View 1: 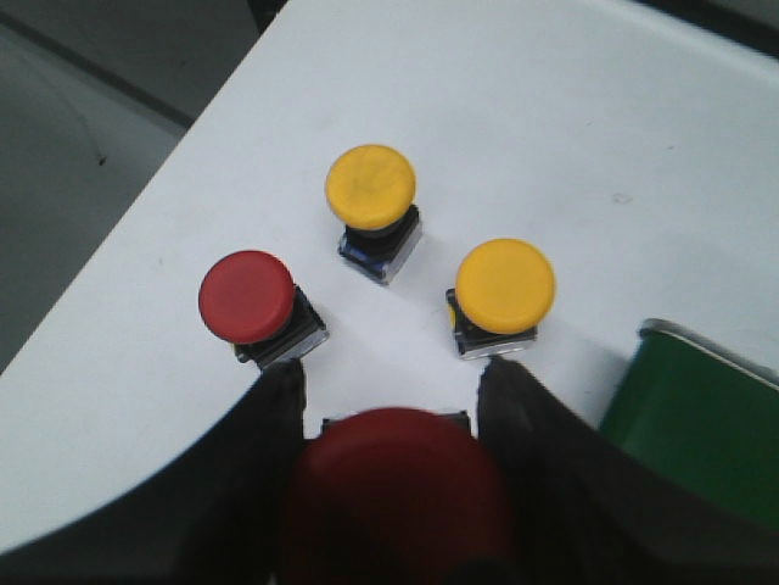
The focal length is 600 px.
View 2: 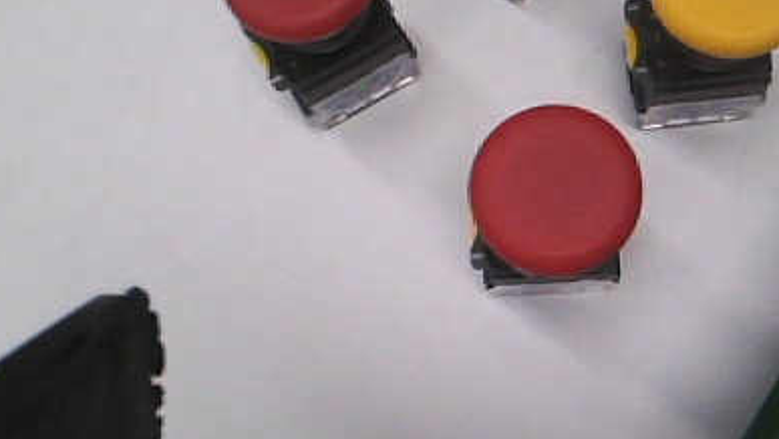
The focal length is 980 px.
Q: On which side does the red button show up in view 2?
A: right
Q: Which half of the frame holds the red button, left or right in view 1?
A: left
